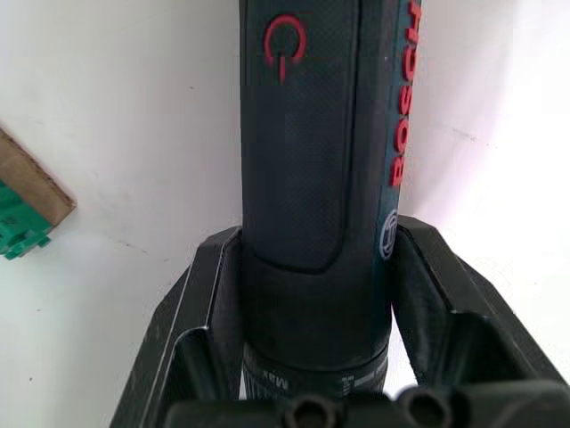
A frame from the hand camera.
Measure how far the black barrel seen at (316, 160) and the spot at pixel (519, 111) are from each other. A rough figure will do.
Roughly 2 in
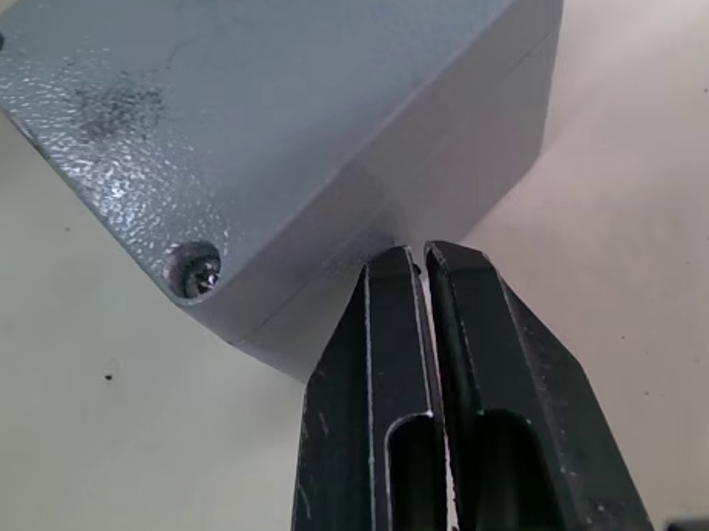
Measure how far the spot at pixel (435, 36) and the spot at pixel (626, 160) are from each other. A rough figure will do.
Roughly 3 in
